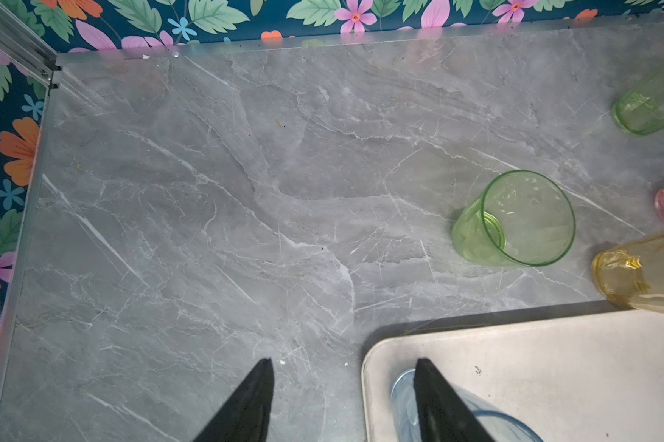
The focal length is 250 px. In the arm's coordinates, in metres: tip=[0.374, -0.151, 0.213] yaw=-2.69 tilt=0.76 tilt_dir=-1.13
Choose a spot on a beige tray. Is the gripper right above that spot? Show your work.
Beige tray: at (611, 383)
Where the gripper would land: (342, 332)
Offset right in the image ~ 0.294 m
Offset up in the image ~ -0.049 m
Image right, in the arm's axes = (cos(yaw), sin(yaw)) = (cos(-2.69), sin(-2.69)) = (-0.900, -0.436)
Image up, in the arm's axes = (-sin(yaw), cos(yaw)) = (0.436, -0.900)
Move = offset right * image right + offset up * image up = 0.294 * (-0.900, -0.436) + (-0.049) * (0.436, -0.900) = (-0.286, -0.084) m
Target = tip + move = (0.374, -0.151) + (-0.286, -0.084) = (0.088, -0.235) m
Distance to move = sqrt((-0.286)**2 + (-0.084)**2) = 0.298 m
Lined up (within 0.02 m)? 0.298 >= 0.02, so no
